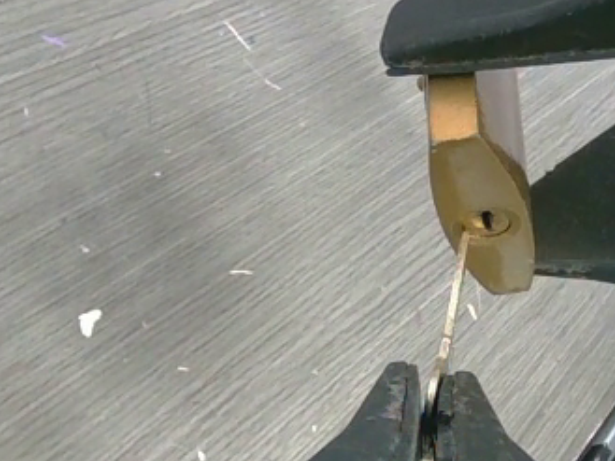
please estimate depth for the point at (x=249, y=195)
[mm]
I'd say 355 millimetres.
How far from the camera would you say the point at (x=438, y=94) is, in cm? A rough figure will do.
Approximately 14 centimetres.
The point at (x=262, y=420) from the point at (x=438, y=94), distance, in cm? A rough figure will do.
Estimated: 21 centimetres.
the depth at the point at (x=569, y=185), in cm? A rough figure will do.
It's about 18 centimetres away.
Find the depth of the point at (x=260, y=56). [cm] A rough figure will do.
Close to 39 centimetres.
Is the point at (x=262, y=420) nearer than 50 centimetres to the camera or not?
Yep
